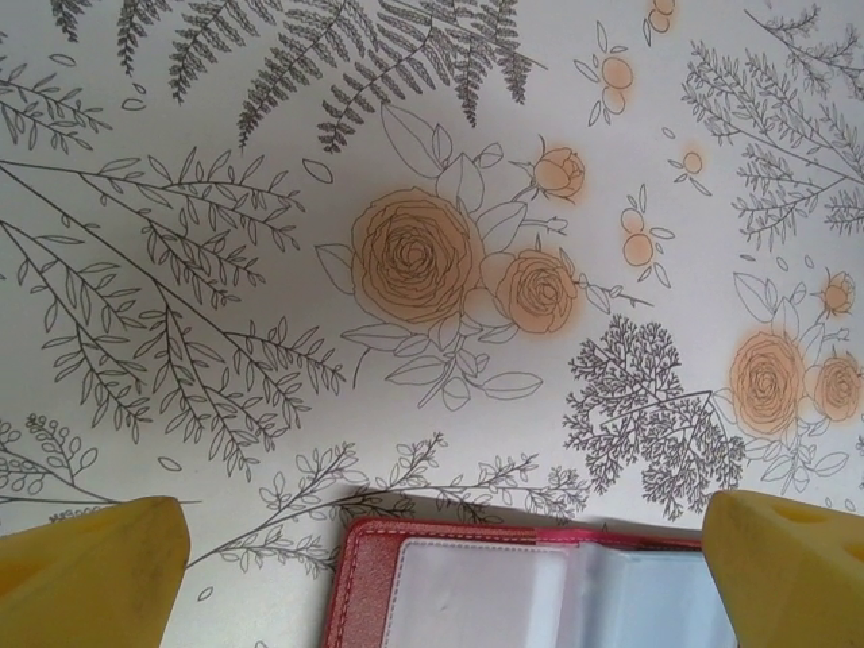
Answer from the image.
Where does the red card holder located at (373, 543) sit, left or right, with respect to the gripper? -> left
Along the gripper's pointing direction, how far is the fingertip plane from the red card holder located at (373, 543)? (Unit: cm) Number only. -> 3.3
